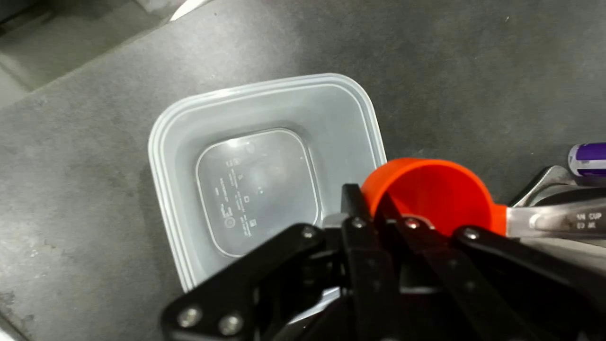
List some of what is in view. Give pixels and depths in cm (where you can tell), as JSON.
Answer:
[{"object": "clear container", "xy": [257, 189]}, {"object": "tabletop", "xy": [450, 94], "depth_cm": 42.3}]

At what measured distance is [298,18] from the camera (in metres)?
0.353

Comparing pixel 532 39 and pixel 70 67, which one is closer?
pixel 532 39

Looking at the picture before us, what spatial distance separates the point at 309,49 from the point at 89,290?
0.982 feet

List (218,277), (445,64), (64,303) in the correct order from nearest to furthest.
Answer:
(218,277), (64,303), (445,64)

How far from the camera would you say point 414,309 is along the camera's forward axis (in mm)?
87

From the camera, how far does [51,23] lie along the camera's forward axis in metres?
0.985

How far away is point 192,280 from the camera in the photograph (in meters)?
0.228

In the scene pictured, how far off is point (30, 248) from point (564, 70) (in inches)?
26.05

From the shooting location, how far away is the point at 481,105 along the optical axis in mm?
441

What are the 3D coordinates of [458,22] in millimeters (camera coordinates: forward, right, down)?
(429, 192, -182)

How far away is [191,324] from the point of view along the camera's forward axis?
0.080 m

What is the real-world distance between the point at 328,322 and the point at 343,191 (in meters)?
0.086

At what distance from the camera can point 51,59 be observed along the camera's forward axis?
98.5cm

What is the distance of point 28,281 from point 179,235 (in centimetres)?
15.5

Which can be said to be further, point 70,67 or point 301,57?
point 70,67

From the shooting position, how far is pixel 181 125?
247 millimetres

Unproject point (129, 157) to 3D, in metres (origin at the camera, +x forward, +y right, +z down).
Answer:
(0.300, -0.150, -0.011)
